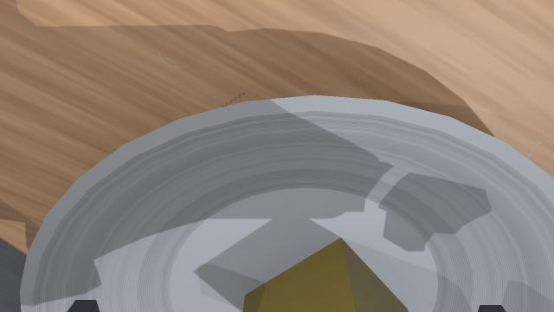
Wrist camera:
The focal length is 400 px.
Query: How far into the scene is point [54, 91], counting from the camera? Round it.
Result: 10 cm.
Query: What's the camera's distance to point [515, 198]? Round it.
Result: Estimated at 9 cm.
Query: How far is point [61, 250] from me, looking through this camera? Round it.
Result: 9 cm.
Query: Tell me the distance from the viewpoint to point [33, 3]. Round it.
Result: Maybe 9 cm.
Query: What distance separates point [398, 71] from point [61, 250]? Round it.
Result: Close to 9 cm.
Query: Can you tell how far point [259, 224] is from the camera? Round it.
Result: Maybe 11 cm.
